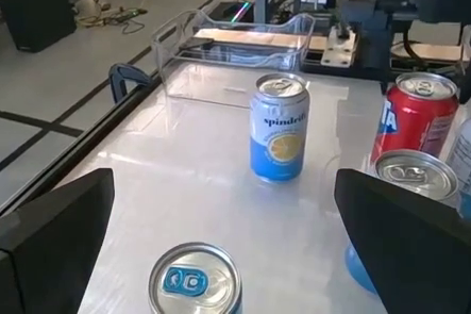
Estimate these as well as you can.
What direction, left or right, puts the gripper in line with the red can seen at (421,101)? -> right
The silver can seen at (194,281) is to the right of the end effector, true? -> no
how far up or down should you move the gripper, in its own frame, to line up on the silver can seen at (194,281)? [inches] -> down 3.7 inches
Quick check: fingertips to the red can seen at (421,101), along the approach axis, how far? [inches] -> 8.9 inches
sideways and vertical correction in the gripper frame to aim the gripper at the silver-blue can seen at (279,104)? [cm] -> right 7.5 centimeters, down 5.0 centimeters
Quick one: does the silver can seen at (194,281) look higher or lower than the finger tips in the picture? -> lower
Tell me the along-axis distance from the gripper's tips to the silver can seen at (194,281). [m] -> 0.056 meters
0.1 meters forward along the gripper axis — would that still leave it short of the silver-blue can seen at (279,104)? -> yes
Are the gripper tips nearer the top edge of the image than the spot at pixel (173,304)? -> yes
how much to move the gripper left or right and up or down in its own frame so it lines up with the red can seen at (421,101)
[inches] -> right 8.2 inches, down 1.5 inches
